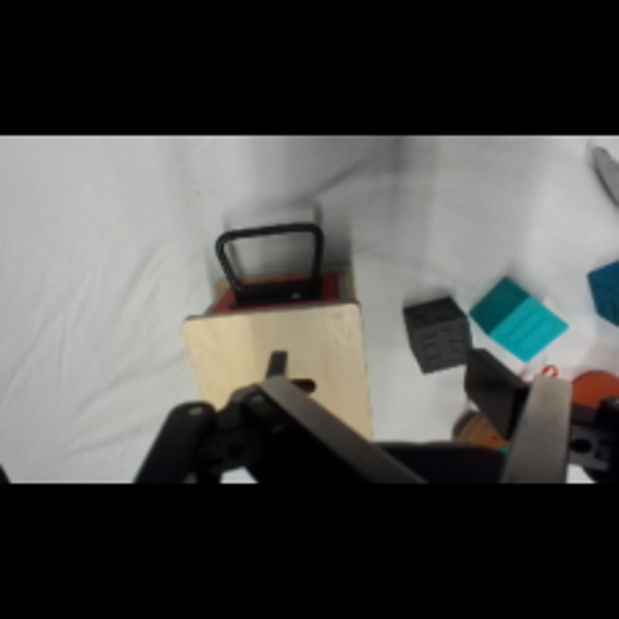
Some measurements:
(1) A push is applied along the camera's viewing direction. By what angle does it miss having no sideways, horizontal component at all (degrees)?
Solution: About 23 degrees.
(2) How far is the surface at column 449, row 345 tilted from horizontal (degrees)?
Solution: About 4 degrees.
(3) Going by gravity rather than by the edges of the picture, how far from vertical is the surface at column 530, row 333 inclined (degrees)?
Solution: About 87 degrees.
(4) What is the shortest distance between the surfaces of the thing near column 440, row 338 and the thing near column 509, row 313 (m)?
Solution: About 0.015 m.
